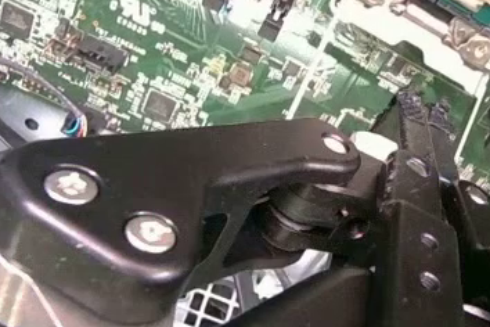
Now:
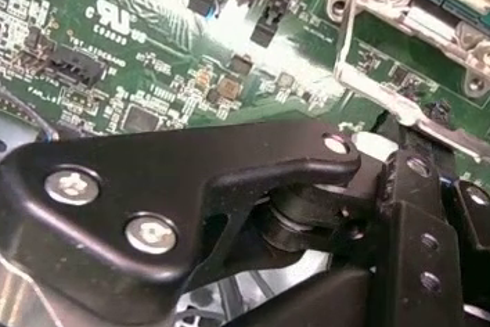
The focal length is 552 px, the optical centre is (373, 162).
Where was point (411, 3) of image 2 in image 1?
[408, 0]
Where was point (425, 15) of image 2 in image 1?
[421, 12]
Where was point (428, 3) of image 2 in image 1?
[423, 0]
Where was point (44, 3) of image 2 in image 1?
out of view
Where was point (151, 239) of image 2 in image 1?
on the gripper
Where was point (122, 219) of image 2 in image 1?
on the gripper
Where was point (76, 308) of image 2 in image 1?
on the gripper
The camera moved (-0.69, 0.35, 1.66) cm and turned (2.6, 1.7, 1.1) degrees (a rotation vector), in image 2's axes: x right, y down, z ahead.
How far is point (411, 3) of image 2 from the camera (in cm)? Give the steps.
In image 1: (408, 0)
Lens distortion: small
Without the rotation = (408, 0) rotated by (-2.6, -1.7, -1.1) degrees = (388, 27)
Shift in y = 27 - 3 = 24 px
Pixels from centre = 27 - 162 = -135 px
Depth = (focal length * move down - pixels from centre * move ahead) / shift = (552 * 0.35 - (-135) * 1.66) / 24 = (193.2 - (-224.1)) / 24 = 417.3 / 24 = 17.4 cm
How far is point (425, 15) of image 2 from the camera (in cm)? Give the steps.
In image 1: (421, 12)
Lens distortion: small
Without the rotation = (421, 12) rotated by (-2.6, -1.7, -1.1) degrees = (401, 38)
Shift in x = 401 - 425 = -24 px
Pixels from centre = 401 - 373 = 28 px
Depth = (focal length * move right - pixels from centre * move ahead) / shift = (552 * (-0.69) - 28 * 1.66) / (-24) = (-380.88 - 46.48) / (-24) = -427.36 / (-24) = 17.8 cm
